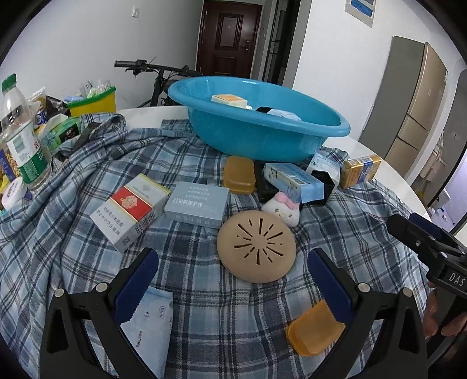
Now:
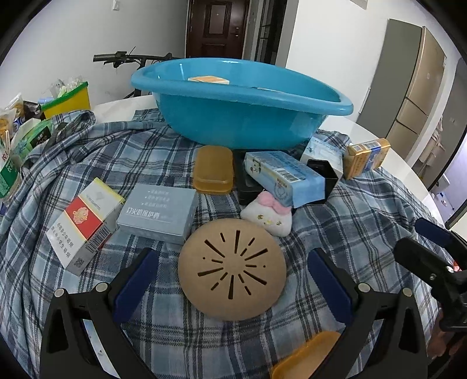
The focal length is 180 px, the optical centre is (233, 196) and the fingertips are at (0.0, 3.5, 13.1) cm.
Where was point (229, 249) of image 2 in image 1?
[255, 231]
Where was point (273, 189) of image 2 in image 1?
[286, 190]
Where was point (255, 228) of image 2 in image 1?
[273, 218]
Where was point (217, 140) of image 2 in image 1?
[241, 152]
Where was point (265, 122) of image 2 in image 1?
[280, 141]
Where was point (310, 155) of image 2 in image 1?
[313, 167]
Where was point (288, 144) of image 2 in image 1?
[297, 159]
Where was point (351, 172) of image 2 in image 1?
[347, 182]
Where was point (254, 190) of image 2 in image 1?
[271, 191]
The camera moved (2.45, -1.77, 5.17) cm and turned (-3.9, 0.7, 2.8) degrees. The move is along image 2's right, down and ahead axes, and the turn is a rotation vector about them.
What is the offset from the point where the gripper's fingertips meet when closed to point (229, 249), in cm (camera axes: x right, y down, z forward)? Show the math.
In image 1: (255, 231)
Lens distortion: small
With the camera's turn undone = (255, 231) rotated by (3.9, -0.7, -2.8) degrees = (254, 217)
Disparity in y = 217 − 249 = -32 px
Pixels from centre = 217 − 196 = 21 px
Depth = (focal length × move down − pixels from centre × move ahead) / disparity = (180 × (-1.77) − 21 × 5.17) / (-32) = (-318.6 − 108.57) / (-32) = -427.17 / (-32) = 13.3 cm
Right of the camera = (x − centre x) × depth / focal length = (229 − 233) × 13.3 / 180 = -0.3 cm
Down from the camera = (y − centre y) × depth / focal length = (249 − 196) × 13.3 / 180 = 3.9 cm
Offset = (right, down, depth) − fingertips = (-0.3, 3.9, 13.3) − (0.0, 3.5, 13.1) = (-0.3, 0.4, 0.2) cm
If I closed now, would that point be between the fingertips? yes
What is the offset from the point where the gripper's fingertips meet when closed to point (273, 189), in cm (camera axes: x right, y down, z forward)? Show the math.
In image 1: (286, 190)
Lens distortion: too large to triangulate
Depth by eye ≈ 15.0 cm
Right of the camera = (x − centre x) × depth / focal length = (273 − 233) × 15.0 / 180 = 3.3 cm
Down from the camera = (y − centre y) × depth / focal length = (189 − 196) × 15.0 / 180 = -0.6 cm
Offset = (right, down, depth) − fingertips = (3.3, -0.6, 15.0) − (0.0, 3.5, 13.1) = (3.3, -4.1, 1.9) cm
If I closed now, would that point be between the fingertips? no
